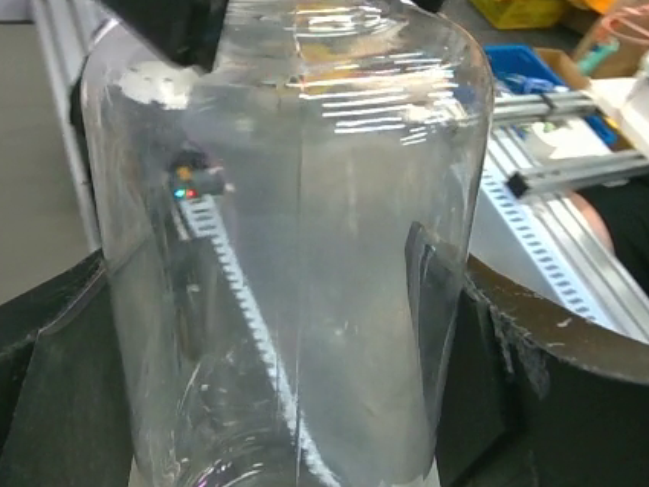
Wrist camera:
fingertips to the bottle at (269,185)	7.5 cm
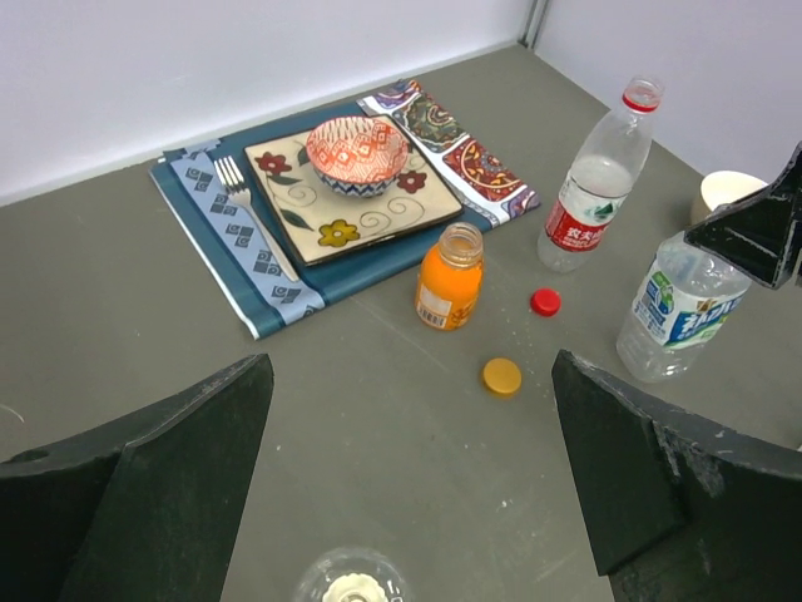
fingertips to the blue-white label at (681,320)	35.4 cm
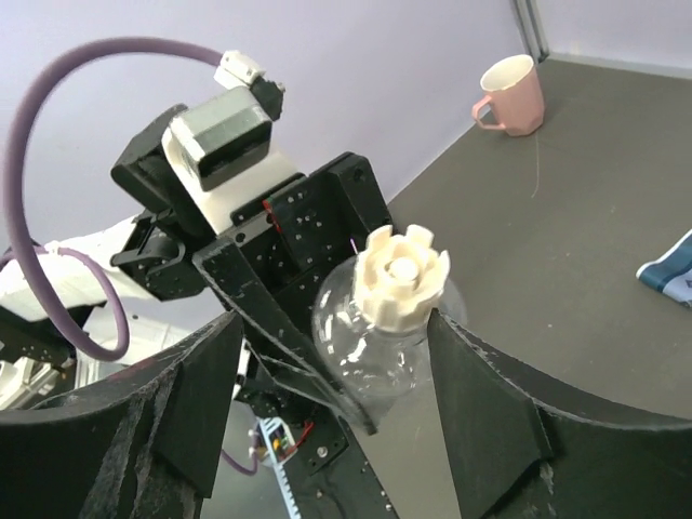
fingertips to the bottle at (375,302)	1.6 cm
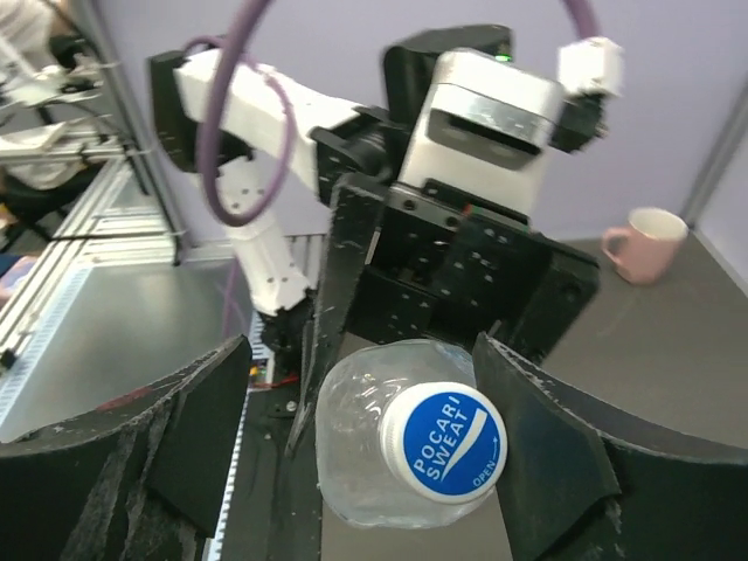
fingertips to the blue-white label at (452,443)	4.7 cm
